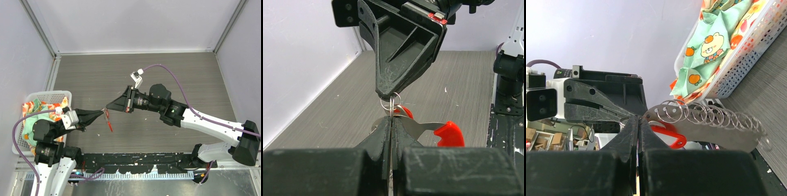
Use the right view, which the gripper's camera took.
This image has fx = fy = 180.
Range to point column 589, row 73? 0.233 m
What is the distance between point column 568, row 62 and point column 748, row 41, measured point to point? 0.560 m
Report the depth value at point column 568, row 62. 0.614 m
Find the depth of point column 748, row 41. 0.401 m
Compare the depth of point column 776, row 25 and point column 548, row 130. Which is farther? point column 548, row 130
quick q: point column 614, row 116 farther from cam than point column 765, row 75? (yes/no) no
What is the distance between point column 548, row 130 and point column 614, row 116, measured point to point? 4.376 m
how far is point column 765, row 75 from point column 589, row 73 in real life 0.408 m
